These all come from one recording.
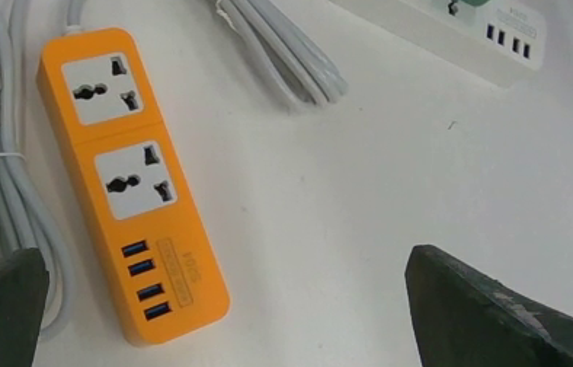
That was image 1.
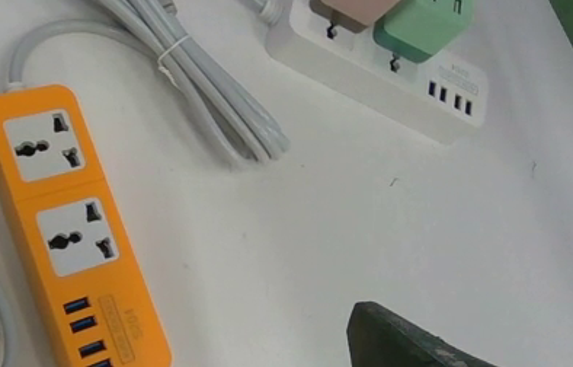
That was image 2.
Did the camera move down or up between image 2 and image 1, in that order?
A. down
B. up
A. down

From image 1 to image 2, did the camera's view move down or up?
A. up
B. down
A. up

